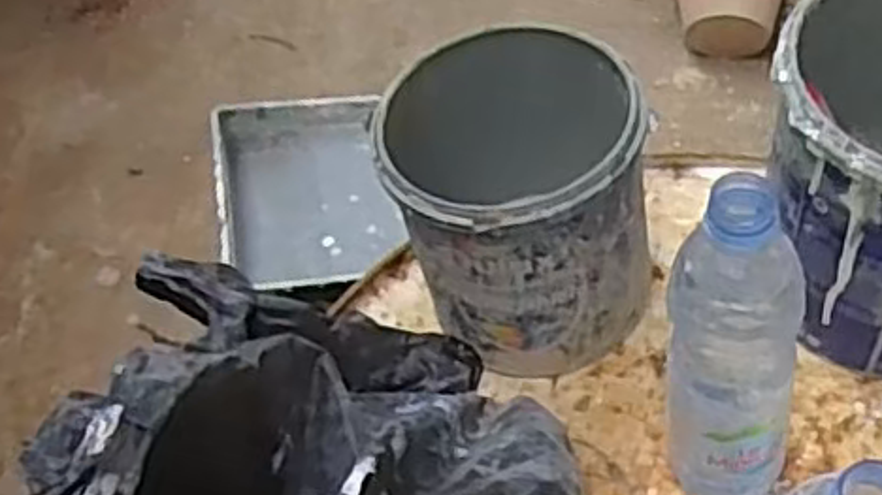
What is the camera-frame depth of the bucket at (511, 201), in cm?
68.2
